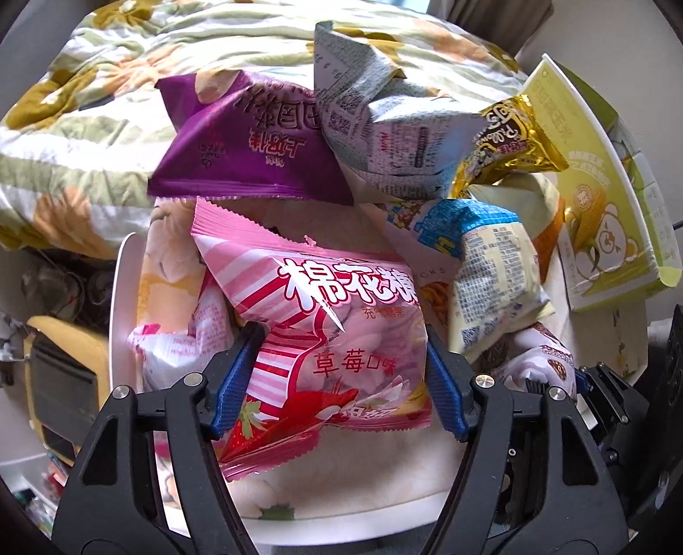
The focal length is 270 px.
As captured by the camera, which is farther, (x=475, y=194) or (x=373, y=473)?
(x=475, y=194)

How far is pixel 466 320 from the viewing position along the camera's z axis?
0.406ft

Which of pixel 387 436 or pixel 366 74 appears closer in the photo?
pixel 366 74

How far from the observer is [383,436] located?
0.17 metres

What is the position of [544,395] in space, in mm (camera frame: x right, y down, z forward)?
(69, 42, 65)

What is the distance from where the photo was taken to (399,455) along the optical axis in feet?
0.56

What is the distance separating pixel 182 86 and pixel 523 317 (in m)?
0.27

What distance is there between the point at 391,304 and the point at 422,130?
8.3 cm

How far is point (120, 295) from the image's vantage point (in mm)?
132

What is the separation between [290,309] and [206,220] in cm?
5.0

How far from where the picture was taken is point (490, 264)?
0.13m

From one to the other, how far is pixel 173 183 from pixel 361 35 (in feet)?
2.76

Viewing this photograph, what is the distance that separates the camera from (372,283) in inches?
4.16

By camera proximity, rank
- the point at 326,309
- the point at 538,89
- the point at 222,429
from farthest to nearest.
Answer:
the point at 538,89
the point at 326,309
the point at 222,429

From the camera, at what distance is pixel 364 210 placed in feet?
0.65

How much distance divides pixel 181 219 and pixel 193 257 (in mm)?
36

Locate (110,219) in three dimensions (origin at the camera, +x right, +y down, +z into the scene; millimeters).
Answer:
(-484, -111, 398)

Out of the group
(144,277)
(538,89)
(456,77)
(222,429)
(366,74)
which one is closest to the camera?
(222,429)

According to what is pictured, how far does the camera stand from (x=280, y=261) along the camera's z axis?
9.7 cm

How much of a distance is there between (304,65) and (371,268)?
67.3 centimetres

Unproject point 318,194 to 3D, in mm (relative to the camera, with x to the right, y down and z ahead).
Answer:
(-16, -59, 184)

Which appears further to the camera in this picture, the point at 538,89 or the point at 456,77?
the point at 456,77

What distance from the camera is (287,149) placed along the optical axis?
0.498ft
